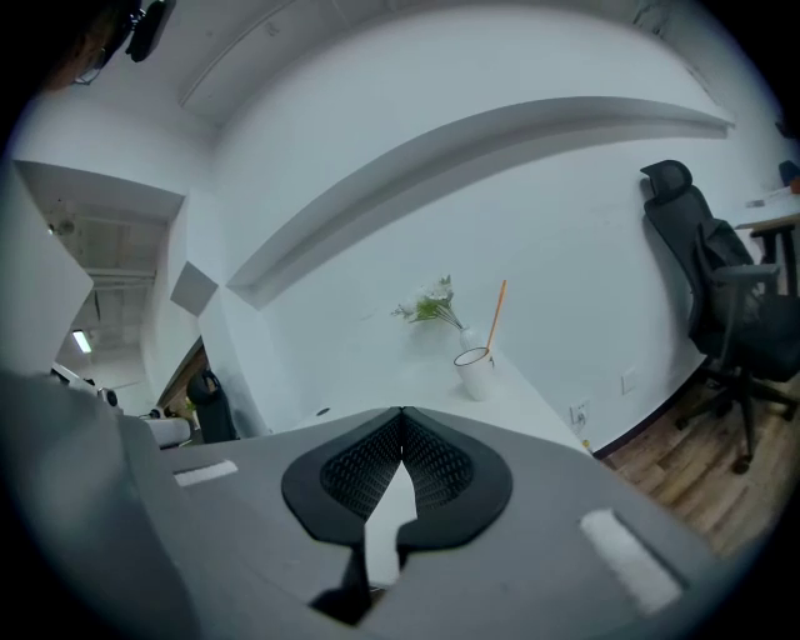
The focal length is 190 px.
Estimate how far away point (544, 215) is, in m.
0.522
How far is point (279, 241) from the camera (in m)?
0.671
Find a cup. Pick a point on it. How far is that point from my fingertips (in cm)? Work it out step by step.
Where the fingertips would meet: at (390, 406), depth ≈ 10.7 cm
Cup: at (476, 363), depth ≈ 34.0 cm
Ahead = object depth - fingertip depth = 34.0 - 10.7 = 23.3 cm
Right of the fingertips ≈ 15.0 cm
Down from the fingertips ≈ 3.4 cm
Distance = sqrt(ahead^2 + right^2 + down^2) = sqrt(23.3^2 + 15.0^2 + 3.4^2) = 27.9 cm
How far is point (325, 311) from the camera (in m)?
0.759
